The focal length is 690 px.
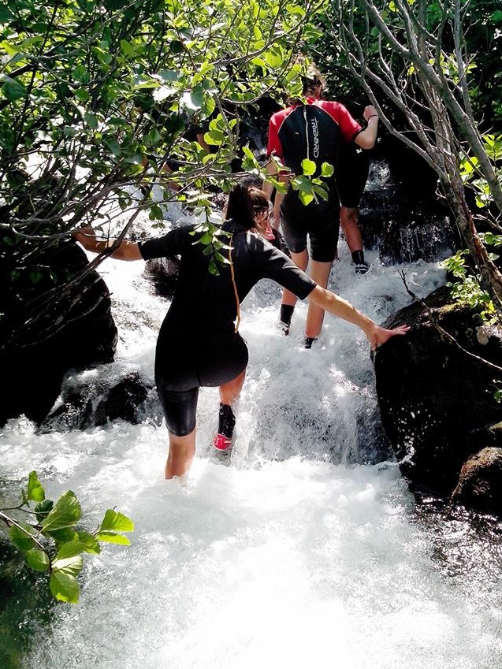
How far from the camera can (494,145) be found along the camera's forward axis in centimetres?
319

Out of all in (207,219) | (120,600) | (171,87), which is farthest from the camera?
(120,600)

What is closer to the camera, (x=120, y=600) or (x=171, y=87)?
(x=171, y=87)

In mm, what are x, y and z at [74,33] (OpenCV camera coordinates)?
(-739, -1260, 2916)

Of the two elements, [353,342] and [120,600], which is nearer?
[120,600]

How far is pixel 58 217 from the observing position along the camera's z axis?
137 inches

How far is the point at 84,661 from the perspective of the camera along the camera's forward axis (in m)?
3.40

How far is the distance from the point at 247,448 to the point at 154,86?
4.14 meters

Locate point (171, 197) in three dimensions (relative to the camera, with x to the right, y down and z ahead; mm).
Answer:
(-391, -673, 3414)

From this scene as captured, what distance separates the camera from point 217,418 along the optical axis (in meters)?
6.40

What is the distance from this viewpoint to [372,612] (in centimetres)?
382

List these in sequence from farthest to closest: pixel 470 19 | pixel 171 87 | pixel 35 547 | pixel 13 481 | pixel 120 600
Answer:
pixel 470 19 > pixel 13 481 > pixel 120 600 > pixel 171 87 > pixel 35 547

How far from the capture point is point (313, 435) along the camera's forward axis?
6257 mm

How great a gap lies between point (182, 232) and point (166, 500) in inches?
75.1

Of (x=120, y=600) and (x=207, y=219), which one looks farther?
(x=120, y=600)

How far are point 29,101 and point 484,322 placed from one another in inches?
138

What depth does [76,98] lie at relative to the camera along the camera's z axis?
9.76 ft

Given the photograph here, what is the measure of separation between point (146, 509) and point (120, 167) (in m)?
2.43

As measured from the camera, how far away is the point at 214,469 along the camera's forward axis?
17.5 ft

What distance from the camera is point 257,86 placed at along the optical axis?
4.05 m

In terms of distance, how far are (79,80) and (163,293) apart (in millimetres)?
5818

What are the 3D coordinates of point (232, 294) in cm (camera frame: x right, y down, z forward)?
(-11, -24, 416)

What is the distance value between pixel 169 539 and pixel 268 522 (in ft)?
2.34
